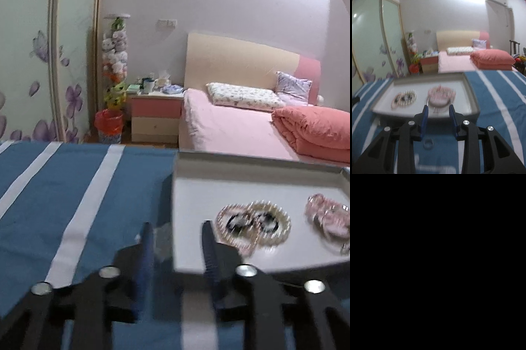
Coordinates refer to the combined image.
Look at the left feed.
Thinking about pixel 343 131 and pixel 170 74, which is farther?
pixel 170 74

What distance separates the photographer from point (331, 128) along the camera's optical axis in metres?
1.048

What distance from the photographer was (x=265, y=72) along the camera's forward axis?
6.380 feet

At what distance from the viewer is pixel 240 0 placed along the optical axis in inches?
64.46

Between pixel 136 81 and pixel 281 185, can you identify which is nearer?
pixel 281 185

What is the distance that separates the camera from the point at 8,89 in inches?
31.92

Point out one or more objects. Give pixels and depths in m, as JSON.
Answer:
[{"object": "tray", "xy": [252, 163], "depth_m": 0.343}]

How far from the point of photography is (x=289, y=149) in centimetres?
120.2

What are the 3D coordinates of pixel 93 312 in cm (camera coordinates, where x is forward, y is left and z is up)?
(5.7, 2.5, -4.2)

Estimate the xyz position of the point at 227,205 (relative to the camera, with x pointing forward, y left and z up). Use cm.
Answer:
(29.0, -6.8, -4.0)

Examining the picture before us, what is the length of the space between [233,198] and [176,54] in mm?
2014

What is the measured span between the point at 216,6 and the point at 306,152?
1.592 m

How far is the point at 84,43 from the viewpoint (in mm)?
1578

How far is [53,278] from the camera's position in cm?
17.6

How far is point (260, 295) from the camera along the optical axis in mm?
63

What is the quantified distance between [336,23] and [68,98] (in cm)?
285.5

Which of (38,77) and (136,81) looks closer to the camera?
(38,77)

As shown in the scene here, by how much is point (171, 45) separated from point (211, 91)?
2.001 ft
